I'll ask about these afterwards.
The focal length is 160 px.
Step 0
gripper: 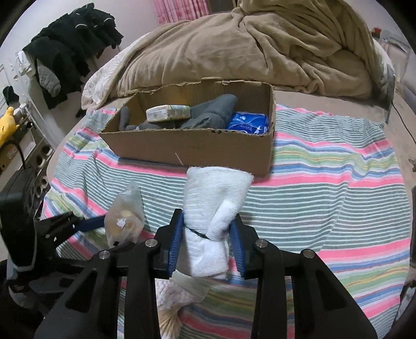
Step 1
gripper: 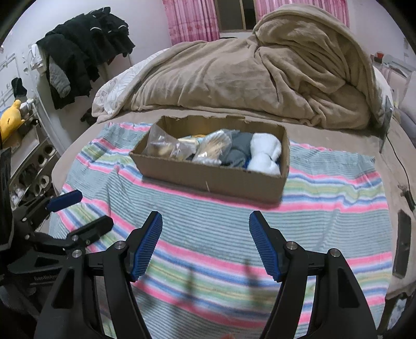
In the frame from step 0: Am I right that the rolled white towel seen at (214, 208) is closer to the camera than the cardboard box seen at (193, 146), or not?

yep

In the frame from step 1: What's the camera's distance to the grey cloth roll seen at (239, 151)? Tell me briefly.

Approximately 25.0 cm.

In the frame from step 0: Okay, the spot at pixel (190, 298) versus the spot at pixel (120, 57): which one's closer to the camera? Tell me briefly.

That would be the spot at pixel (190, 298).

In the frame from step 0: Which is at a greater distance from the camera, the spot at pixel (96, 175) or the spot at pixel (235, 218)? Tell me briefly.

The spot at pixel (96, 175), by depth.

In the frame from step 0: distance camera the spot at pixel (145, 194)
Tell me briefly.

Depth: 20.4 cm.

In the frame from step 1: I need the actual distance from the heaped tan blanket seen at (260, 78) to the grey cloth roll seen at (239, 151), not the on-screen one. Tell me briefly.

About 30.0 cm.

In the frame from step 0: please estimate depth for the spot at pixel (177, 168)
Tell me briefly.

That's 22.0 cm.

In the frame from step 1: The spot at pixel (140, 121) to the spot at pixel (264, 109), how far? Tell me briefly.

Roughly 42.9 cm.

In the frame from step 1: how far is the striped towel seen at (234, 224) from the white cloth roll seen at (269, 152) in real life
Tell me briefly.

~11.9 cm

